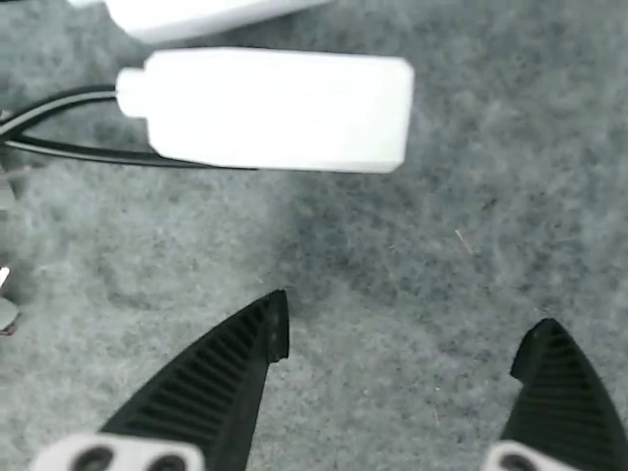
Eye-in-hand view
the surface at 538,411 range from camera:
3 in.
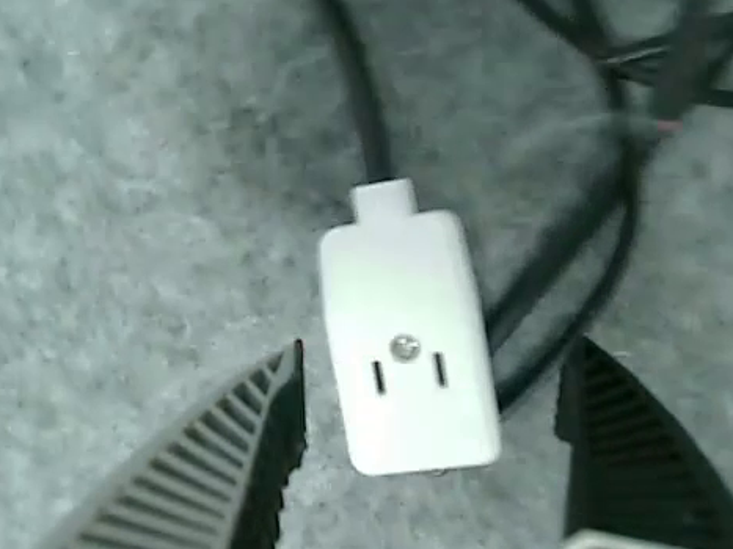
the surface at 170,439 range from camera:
4 in.
